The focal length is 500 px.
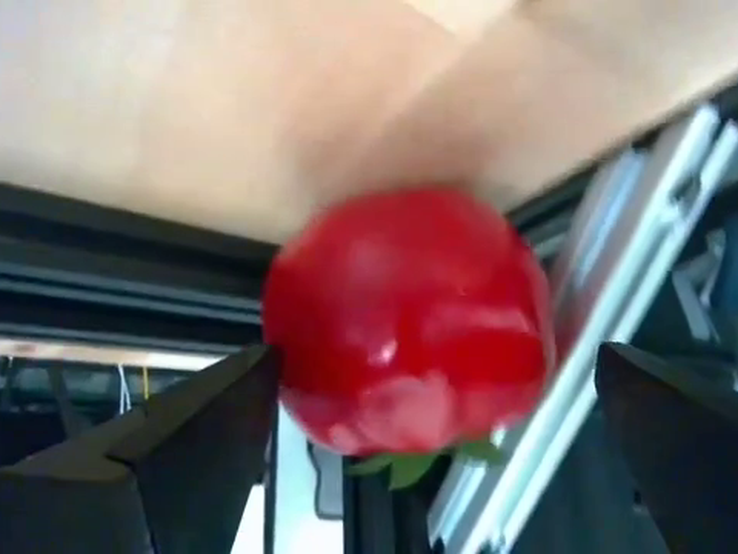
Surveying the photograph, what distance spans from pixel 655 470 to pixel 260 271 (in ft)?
0.389

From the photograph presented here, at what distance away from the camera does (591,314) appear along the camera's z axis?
11.6cm

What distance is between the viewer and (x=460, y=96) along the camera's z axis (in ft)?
0.341

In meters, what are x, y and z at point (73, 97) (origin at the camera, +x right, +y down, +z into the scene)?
(-0.058, -0.035, 0.101)

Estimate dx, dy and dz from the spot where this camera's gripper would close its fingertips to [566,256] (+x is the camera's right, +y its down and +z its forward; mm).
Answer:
(34, -25, 15)

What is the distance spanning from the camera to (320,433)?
112 mm

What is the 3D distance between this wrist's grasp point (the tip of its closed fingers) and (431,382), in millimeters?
9

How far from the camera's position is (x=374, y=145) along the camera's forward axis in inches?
4.68

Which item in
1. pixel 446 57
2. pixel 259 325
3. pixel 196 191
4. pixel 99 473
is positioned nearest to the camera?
pixel 99 473

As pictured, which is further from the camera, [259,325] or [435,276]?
[259,325]

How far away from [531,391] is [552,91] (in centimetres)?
6.5

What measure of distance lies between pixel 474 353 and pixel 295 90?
0.210 ft

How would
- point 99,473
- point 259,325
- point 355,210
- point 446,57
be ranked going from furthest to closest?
point 259,325
point 355,210
point 446,57
point 99,473

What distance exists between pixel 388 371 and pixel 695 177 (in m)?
0.081

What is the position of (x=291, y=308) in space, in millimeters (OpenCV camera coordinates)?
(-17, 7, 112)

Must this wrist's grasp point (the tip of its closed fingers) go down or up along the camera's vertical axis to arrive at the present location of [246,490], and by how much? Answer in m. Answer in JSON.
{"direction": "down", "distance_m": 0.018}

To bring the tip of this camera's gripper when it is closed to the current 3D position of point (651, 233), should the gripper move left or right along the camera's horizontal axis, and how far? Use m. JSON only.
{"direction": "right", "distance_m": 0.048}

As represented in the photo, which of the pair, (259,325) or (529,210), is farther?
(259,325)

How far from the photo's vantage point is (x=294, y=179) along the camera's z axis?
0.130 metres

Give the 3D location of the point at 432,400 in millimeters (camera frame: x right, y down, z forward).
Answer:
(13, 26, 102)

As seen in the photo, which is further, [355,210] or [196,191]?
[196,191]

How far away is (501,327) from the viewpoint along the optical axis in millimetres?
102

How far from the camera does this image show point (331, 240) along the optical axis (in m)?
0.110

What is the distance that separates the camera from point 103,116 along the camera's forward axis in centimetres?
10.6

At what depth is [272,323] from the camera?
0.389 ft

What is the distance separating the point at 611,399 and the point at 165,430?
0.270 feet
